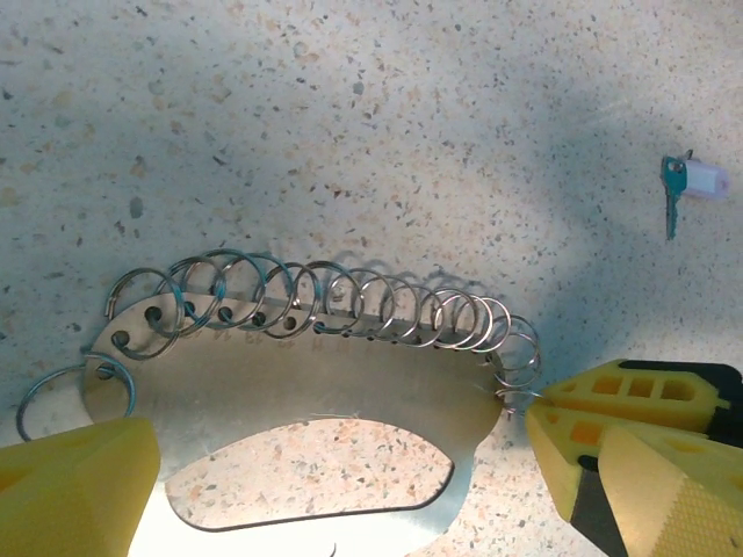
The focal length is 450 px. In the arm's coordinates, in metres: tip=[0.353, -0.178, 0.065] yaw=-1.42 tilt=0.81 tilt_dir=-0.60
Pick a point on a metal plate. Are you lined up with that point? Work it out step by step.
Metal plate: pixel (223, 388)
Spot straight below the gripper: (275, 402)
Error right in the image: about -0.016 m
Error up in the image: about 0.006 m
Image right, in the arm's axes = (cos(yaw), sin(yaw)) = (cos(-1.42), sin(-1.42)) = (0.150, -0.989)
Image up, in the arm's axes = (-sin(yaw), cos(yaw)) = (0.989, 0.150)
Move = error right * image right + error up * image up = -0.016 * (0.150, -0.989) + 0.006 * (0.989, 0.150) = (0.004, 0.017) m
New position = tip + move = (0.353, -0.178) + (0.004, 0.017) = (0.357, -0.161) m
Length of the move = sqrt(0.004^2 + 0.017^2) = 0.017 m
Lined up (within 0.02 m)? 0.017 < 0.02, so yes
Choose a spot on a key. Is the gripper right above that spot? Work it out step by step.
Key: pixel (675, 167)
Spot straight below the gripper: (275, 402)
Error right in the image: about 0.267 m
Error up in the image: about 0.123 m
Image right, in the arm's axes = (cos(yaw), sin(yaw)) = (cos(-1.42), sin(-1.42)) = (0.150, -0.989)
Image up, in the arm's axes = (-sin(yaw), cos(yaw)) = (0.989, 0.150)
Move = error right * image right + error up * image up = 0.267 * (0.150, -0.989) + 0.123 * (0.989, 0.150) = (0.162, -0.246) m
New position = tip + move = (0.353, -0.178) + (0.162, -0.246) = (0.515, -0.424) m
Length of the move = sqrt(0.162^2 + (-0.246)^2) = 0.295 m
Lined up (within 0.02 m)? 0.295 >= 0.02, so no
